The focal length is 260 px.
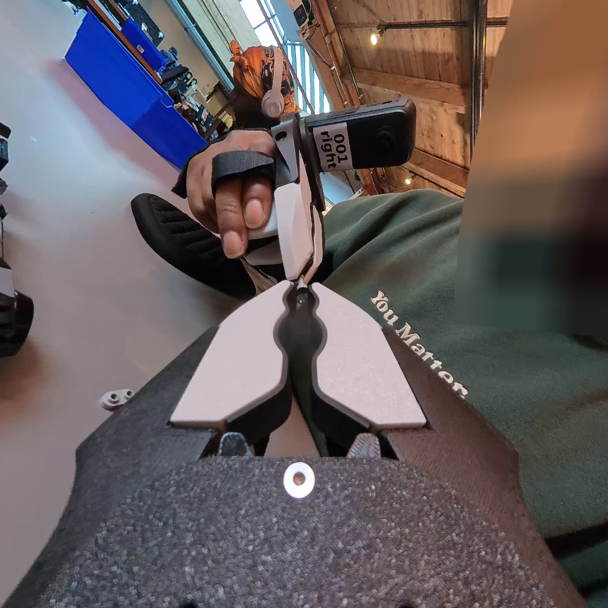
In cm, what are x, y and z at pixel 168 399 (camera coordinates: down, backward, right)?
(2.5, -6.8, -3.6)

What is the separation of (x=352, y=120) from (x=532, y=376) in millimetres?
258

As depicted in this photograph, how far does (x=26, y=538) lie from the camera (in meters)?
0.080

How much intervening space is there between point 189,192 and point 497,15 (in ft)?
12.733

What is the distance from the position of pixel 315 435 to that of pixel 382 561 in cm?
25.2

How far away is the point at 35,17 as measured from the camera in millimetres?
499

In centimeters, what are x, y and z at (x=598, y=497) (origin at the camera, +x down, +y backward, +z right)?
(13.6, -18.0, 20.7)

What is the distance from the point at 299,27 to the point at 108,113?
4.682m

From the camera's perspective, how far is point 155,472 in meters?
0.053

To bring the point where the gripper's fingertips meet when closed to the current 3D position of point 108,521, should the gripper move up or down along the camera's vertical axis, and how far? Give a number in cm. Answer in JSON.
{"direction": "down", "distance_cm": 4.6}

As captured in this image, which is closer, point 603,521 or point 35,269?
point 35,269

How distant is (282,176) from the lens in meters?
0.155

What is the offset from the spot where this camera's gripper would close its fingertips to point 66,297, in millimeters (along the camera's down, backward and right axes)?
(6, -4, -136)

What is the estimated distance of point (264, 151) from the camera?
0.196 metres

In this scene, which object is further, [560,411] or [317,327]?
[560,411]

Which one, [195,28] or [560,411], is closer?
[560,411]

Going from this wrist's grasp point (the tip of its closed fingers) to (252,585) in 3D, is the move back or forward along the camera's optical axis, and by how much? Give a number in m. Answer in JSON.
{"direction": "back", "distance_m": 0.106}

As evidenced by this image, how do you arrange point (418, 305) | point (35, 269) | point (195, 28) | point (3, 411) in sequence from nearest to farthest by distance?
point (3, 411) → point (35, 269) → point (418, 305) → point (195, 28)

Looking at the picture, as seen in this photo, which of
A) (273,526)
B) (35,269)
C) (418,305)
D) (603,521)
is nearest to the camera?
(273,526)

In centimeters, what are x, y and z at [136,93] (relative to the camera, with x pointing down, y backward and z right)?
(-40.5, -49.1, -32.1)

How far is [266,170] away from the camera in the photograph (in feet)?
0.515

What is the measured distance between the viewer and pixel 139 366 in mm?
156

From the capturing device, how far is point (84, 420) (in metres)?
0.114

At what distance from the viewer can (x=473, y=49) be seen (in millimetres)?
2454

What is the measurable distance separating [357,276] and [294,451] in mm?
226

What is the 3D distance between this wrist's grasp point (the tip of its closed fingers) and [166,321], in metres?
0.127

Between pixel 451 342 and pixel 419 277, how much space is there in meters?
0.087
